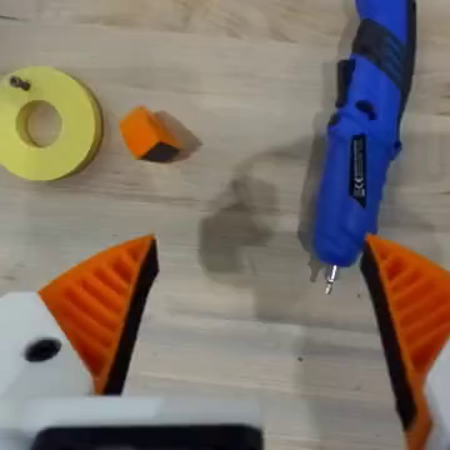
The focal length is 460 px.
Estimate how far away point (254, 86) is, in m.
0.367
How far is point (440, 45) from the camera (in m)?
0.361
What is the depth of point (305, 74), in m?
0.365
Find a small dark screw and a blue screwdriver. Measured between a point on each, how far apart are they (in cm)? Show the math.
Small dark screw: pixel (19, 83), depth ≈ 35.2 cm
Blue screwdriver: pixel (374, 74), depth ≈ 32.8 cm
Difference across the image ≈ 26.7 cm
Depth difference = 35.2 − 32.8 = 2.4 cm
Distance = √(difference across the image² + depth difference²) = √(26.7² + 2.4²) = 26.8 cm
